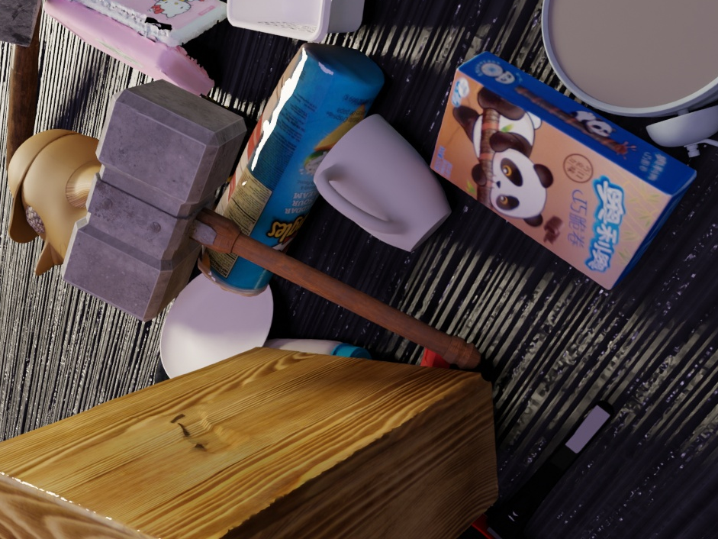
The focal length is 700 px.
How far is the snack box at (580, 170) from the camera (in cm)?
44.8
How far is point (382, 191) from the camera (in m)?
0.477
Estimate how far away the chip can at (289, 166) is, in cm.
59.2
